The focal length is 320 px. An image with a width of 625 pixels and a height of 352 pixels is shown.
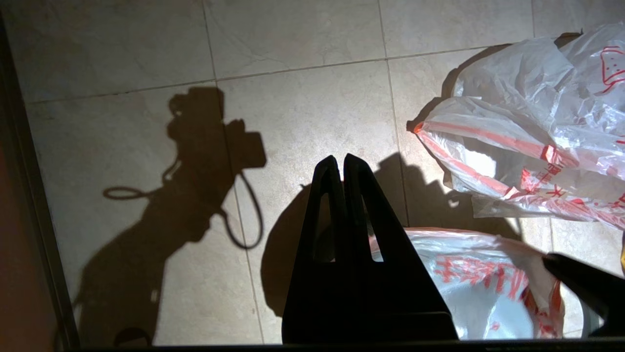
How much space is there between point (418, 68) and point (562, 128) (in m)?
0.263

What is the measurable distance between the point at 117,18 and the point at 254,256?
0.463 meters

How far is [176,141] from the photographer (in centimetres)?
54.4

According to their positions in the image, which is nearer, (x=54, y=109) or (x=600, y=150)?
(x=600, y=150)

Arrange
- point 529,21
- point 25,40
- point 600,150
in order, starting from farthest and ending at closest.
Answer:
point 529,21, point 25,40, point 600,150

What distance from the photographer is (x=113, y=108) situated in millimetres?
529

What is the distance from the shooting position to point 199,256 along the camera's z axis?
55.8 centimetres

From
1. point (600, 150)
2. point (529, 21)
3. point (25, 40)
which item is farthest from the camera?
point (529, 21)

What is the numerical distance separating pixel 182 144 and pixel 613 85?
735mm

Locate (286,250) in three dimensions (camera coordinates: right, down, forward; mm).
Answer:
(-47, 126, 578)

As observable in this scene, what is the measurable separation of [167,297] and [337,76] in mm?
496

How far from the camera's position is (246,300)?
1.882 ft

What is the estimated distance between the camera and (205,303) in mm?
565

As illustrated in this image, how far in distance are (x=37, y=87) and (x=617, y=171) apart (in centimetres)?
83.6

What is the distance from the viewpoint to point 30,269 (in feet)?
1.587

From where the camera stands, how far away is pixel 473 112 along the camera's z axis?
0.497 m

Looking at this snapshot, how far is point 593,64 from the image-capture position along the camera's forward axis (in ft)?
1.766

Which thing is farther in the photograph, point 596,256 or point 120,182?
point 596,256

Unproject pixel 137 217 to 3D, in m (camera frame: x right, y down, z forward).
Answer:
(-0.299, 0.064, 0.541)

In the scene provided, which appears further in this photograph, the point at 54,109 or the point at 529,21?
the point at 529,21

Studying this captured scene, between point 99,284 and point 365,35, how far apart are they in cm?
64.9

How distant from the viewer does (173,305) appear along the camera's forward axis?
1.831 feet

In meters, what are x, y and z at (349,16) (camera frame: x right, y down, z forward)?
(0.070, -0.306, 0.590)
